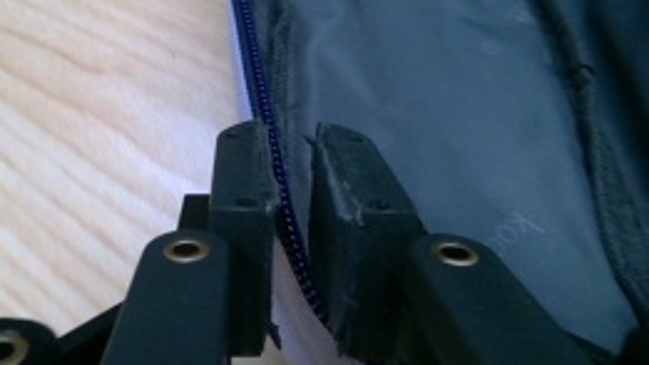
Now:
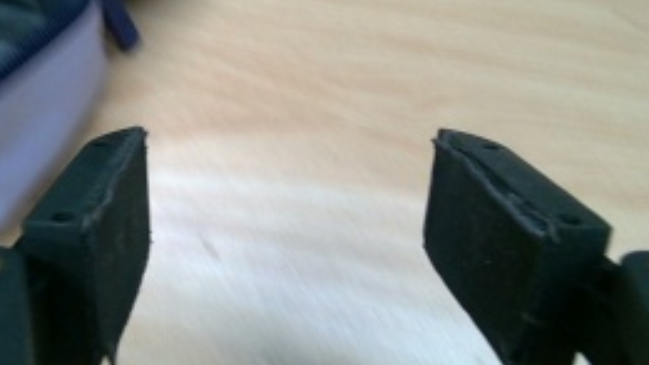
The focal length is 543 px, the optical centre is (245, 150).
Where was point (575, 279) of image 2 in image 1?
on the gripper
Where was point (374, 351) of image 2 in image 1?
out of view
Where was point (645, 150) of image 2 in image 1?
out of view
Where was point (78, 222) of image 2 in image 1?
on the gripper
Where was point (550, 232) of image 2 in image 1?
on the gripper
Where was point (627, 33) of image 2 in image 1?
out of view
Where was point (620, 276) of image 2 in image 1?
on the gripper
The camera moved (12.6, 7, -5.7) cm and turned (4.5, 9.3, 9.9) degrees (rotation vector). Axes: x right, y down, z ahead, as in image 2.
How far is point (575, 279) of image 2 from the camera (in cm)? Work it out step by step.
Match in image 1: it moves with the camera, so can't triangulate
Depth ≈ 7.0 cm
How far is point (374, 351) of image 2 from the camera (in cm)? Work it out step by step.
Match in image 1: out of view, so can't triangulate
Depth ≈ 13.6 cm
